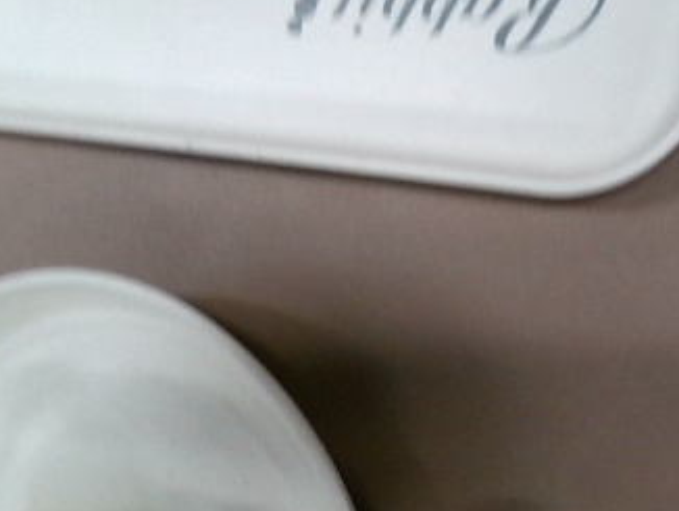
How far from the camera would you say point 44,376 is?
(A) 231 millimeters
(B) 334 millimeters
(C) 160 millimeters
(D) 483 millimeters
(A)
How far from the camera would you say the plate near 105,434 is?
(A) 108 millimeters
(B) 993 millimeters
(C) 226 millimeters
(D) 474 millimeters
(C)
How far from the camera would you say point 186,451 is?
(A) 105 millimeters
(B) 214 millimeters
(B)
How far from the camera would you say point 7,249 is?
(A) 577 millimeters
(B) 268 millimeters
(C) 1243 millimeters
(B)
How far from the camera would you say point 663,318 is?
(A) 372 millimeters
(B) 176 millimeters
(B)
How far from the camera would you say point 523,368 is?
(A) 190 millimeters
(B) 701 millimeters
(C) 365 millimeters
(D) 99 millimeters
(A)
